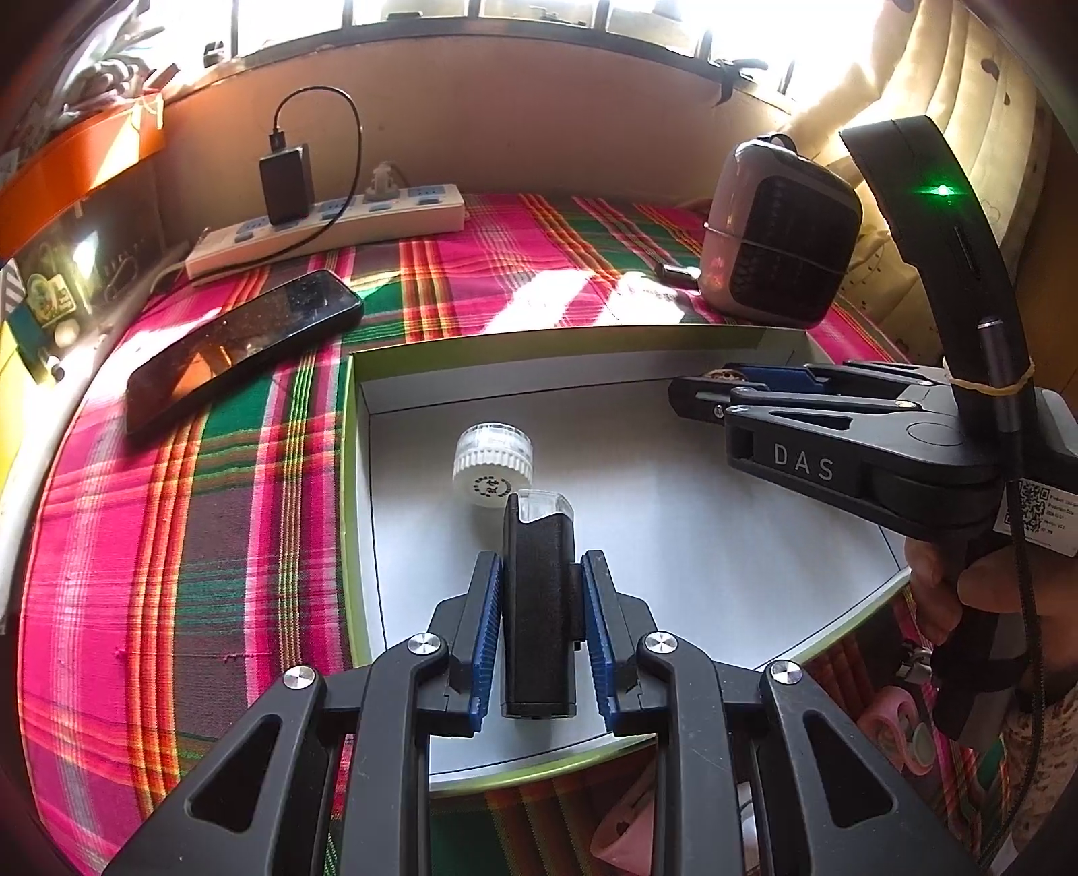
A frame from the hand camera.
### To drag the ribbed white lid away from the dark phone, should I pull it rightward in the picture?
yes

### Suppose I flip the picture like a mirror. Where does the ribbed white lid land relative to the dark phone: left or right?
left

